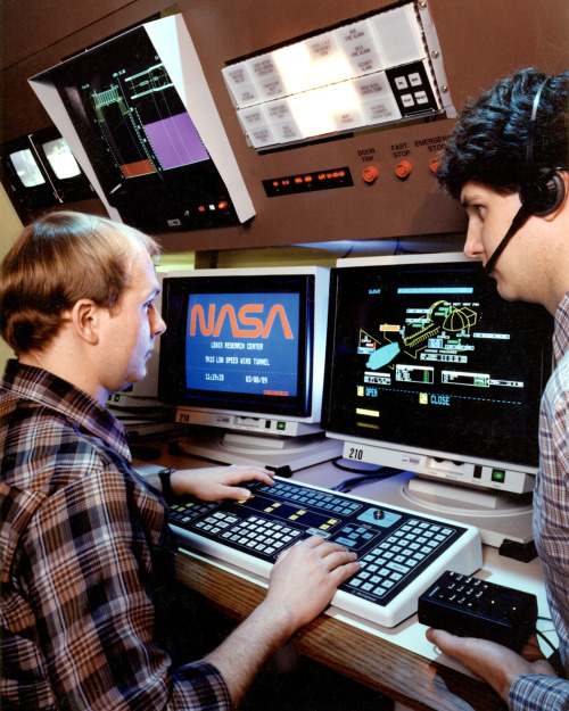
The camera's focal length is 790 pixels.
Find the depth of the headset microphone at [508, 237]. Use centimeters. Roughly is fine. ~104cm.
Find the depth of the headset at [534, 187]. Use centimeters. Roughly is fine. ~98cm.
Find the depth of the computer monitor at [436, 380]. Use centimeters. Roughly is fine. ~129cm.
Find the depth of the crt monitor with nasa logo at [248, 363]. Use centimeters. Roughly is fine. ~157cm.
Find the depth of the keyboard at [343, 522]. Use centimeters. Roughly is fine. ~117cm.
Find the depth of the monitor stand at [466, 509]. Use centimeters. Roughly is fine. ~124cm.
